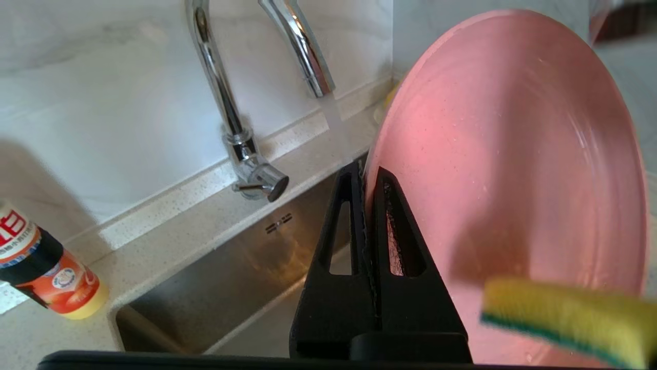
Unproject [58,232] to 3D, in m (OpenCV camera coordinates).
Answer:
(-0.351, 0.055, 0.430)

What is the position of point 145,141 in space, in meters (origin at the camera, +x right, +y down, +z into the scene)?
(-0.244, -0.064, 0.444)

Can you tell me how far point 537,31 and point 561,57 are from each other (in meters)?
0.028

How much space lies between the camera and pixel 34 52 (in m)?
0.335

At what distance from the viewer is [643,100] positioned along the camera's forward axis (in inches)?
15.53

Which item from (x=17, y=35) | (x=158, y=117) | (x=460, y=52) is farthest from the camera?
(x=158, y=117)

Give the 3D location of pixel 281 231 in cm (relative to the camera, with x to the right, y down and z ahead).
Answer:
(-7.7, 6.8, 54.8)

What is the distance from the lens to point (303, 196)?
540 millimetres

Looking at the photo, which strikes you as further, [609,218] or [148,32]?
[148,32]

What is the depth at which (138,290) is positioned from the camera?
1.446 ft

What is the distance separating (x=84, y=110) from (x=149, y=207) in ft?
0.522

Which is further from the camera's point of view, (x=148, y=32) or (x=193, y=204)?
(x=193, y=204)

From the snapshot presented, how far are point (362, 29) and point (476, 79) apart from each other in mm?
439

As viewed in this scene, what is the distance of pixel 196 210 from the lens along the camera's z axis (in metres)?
0.522

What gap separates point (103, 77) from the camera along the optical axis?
0.380 metres

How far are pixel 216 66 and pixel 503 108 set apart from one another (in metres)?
0.323

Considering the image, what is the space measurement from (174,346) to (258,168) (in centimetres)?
30.7

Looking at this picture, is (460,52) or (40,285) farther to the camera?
(40,285)

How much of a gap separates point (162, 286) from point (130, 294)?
40 mm

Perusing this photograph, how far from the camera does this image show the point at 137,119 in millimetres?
424

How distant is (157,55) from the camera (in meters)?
0.402

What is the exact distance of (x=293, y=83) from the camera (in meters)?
0.531

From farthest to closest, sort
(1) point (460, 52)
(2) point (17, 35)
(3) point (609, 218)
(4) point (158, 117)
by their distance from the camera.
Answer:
(4) point (158, 117) → (2) point (17, 35) → (3) point (609, 218) → (1) point (460, 52)
